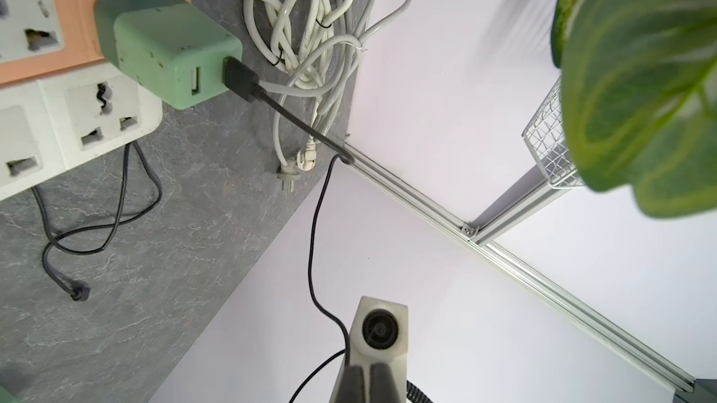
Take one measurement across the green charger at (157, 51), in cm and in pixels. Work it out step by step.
Actual size ≈ 4.3 cm
Opposite edges: (137, 81), (191, 4)
Size in pixels = √((191 − 137)² + (81 − 4)²) = 94 px
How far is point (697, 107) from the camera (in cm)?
6.3
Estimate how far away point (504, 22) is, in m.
0.428
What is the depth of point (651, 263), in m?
0.574
